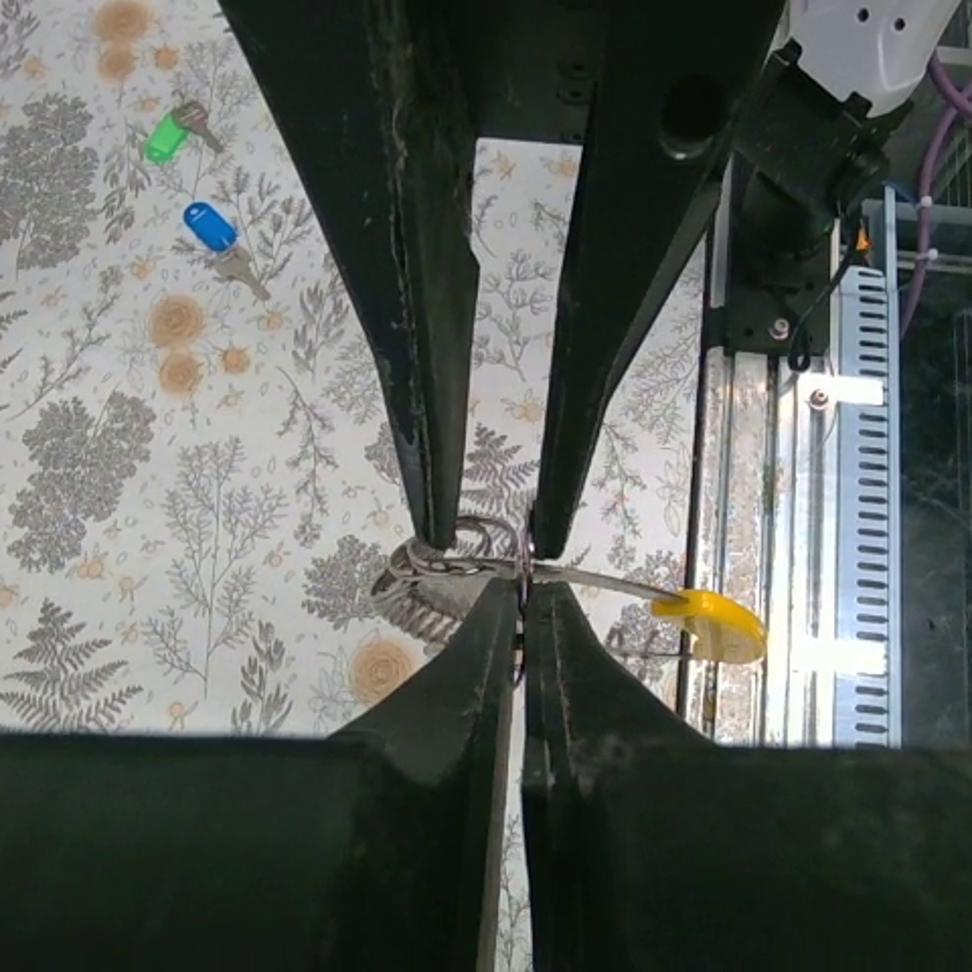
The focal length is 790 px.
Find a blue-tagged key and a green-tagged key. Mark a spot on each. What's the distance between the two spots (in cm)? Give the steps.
Blue-tagged key: at (201, 217), depth ≈ 56.2 cm
Green-tagged key: at (165, 140), depth ≈ 59.4 cm
Offset across the image ≈ 8.2 cm
Depth offset = 59.4 - 56.2 = 3.2 cm
Total distance = √(offset across the image² + depth offset²) = √(8.2² + 3.2²) = 8.8 cm
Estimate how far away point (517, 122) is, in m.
0.14
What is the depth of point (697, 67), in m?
0.08
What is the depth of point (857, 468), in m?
0.52
